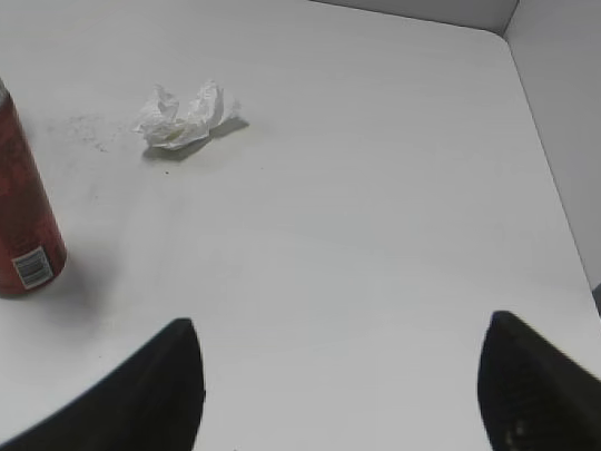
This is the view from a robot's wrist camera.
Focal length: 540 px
Scanning this photo from bottom to top, which of the can at (20, 205) or the crumpled white tissue at (191, 116) do you reach last? The crumpled white tissue.
Dragging a cursor across the photo from the left edge to the right edge, which would it pass first, the crumpled white tissue at (191, 116) or the can at (20, 205)? The can.
Hit the can at (20, 205) from its right side, as seen in the image: would it move toward the picture's middle? No.
Would the crumpled white tissue at (191, 116) take up more of the picture if it were relocated to the can at (20, 205)'s position? Yes.
In a depth visualization where nearer surfaces are drawn brighter, which would appear brighter, the crumpled white tissue at (191, 116) or the can at (20, 205)? The can.
